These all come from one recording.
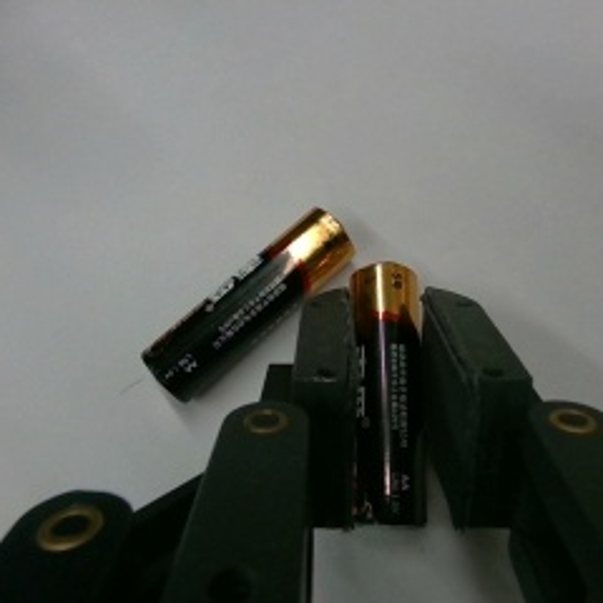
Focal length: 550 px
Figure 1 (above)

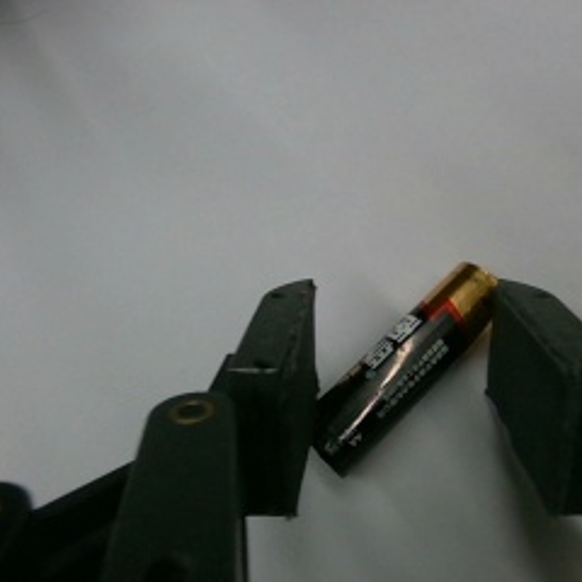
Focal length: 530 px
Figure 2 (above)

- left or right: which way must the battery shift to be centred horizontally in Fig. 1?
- right
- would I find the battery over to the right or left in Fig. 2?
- right
